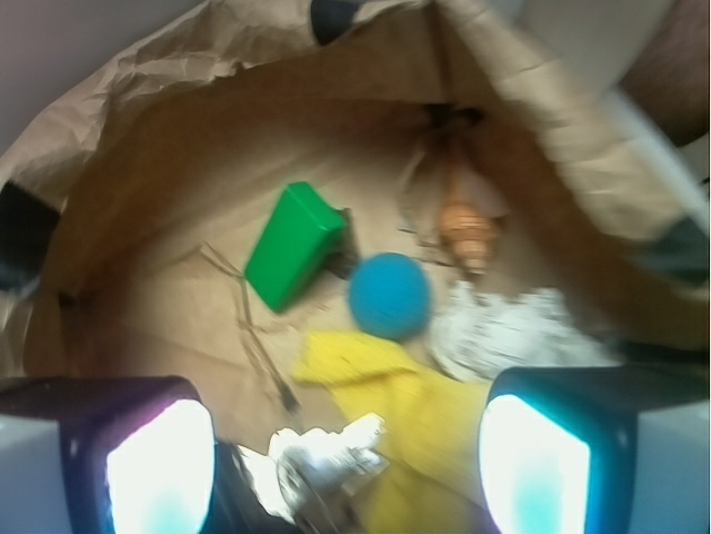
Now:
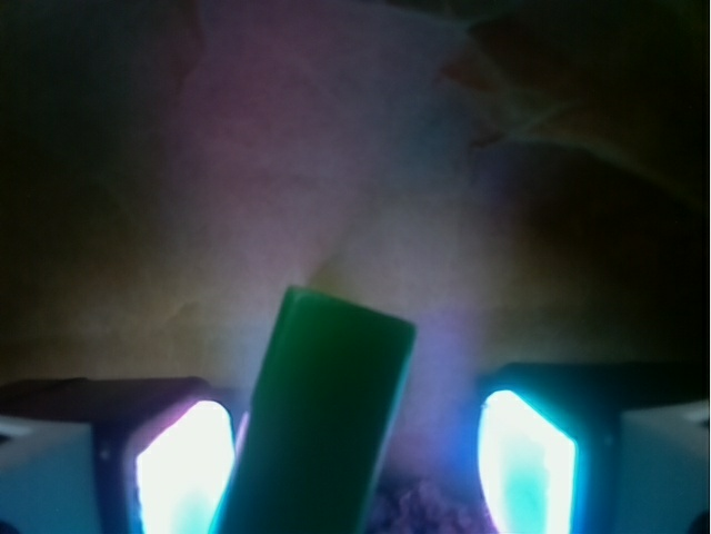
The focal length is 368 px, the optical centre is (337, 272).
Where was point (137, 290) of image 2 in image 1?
[202, 191]
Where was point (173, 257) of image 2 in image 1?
[209, 177]
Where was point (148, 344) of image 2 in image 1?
[212, 205]
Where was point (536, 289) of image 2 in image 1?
[317, 144]
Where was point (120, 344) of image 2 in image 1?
[203, 209]
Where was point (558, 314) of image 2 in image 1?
[328, 148]
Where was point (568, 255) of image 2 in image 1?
[323, 130]
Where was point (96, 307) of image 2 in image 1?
[192, 201]
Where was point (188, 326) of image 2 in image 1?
[221, 195]
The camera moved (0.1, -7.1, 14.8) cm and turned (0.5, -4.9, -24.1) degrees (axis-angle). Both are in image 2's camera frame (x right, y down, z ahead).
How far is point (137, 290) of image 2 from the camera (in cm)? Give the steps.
Same point in image 1: (202, 191)
Lens distortion: small
Without the rotation = (202, 191) rotated by (-0.5, 4.9, 24.1) degrees = (279, 156)
Shift in x = 279 - 137 = 142 px
Pixels from centre = 279 - 337 = -58 px
Depth = (focal length * move right - pixels from centre * move ahead) / shift = (368 * 0.1 - (-58) * 14.8) / 142 = (36.8 - (-858.4)) / 142 = 895.2 / 142 = 6.3 cm
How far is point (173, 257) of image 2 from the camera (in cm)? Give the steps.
Same point in image 1: (209, 177)
Lens distortion: small
Without the rotation = (209, 177) rotated by (-0.5, 4.9, 24.1) degrees = (290, 146)
Shift in x = 290 - 173 = 117 px
Pixels from centre = 290 - 337 = -47 px
Depth = (focal length * move right - pixels from centre * move ahead) / shift = (368 * 0.1 - (-47) * 14.8) / 117 = (36.8 - (-695.6)) / 117 = 732.4 / 117 = 6.3 cm
